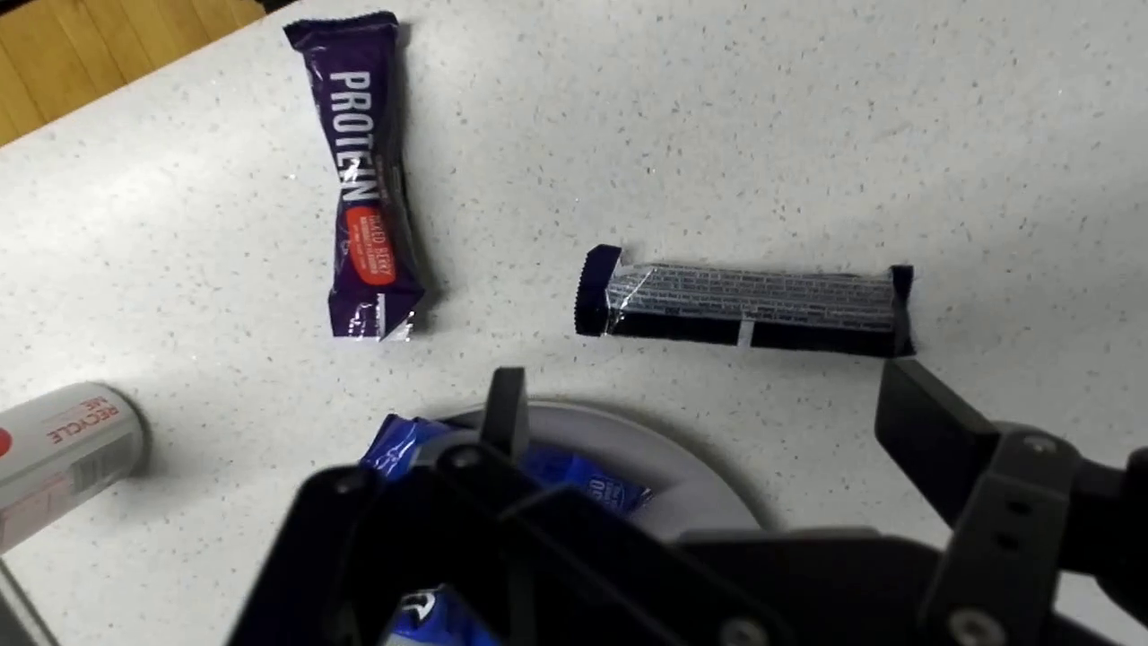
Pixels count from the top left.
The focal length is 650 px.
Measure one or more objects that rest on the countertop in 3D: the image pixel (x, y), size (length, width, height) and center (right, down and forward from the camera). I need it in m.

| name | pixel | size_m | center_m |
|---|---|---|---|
| dark blue bar wrapper | [352, 64] | [0.142, 0.047, 0.032] | [-0.097, -0.066, 0.305] |

